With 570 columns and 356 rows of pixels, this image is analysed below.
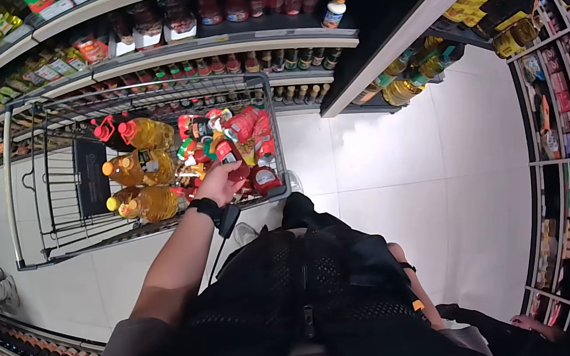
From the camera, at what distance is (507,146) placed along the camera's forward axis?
1531mm

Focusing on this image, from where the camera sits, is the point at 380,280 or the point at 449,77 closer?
the point at 380,280

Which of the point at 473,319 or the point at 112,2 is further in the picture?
the point at 473,319

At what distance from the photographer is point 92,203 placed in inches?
28.41

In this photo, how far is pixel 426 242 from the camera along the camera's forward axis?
1588 mm

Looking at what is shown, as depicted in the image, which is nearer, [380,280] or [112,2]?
[380,280]

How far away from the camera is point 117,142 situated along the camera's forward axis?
780 mm

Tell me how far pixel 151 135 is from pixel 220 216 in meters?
0.499

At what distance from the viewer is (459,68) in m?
1.695

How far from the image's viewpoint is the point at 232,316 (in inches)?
9.95

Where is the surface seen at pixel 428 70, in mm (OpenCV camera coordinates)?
(572, -421, 885)

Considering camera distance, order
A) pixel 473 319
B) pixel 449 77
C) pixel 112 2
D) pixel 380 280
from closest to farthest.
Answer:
pixel 380 280
pixel 112 2
pixel 473 319
pixel 449 77

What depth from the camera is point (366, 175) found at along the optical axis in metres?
1.579

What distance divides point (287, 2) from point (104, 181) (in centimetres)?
85.1

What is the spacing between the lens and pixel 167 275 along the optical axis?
39.0cm

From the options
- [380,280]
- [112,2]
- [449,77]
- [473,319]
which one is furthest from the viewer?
[449,77]

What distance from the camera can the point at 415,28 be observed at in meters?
0.587

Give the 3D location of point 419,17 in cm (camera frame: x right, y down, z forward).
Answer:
(34.3, -40.1, 51.8)

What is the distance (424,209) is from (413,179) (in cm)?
23.9

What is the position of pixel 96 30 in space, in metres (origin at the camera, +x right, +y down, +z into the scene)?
(-0.679, -0.552, 0.690)

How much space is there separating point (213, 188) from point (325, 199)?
3.646 ft

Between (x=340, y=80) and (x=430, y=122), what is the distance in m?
0.965

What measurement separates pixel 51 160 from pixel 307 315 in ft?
2.705
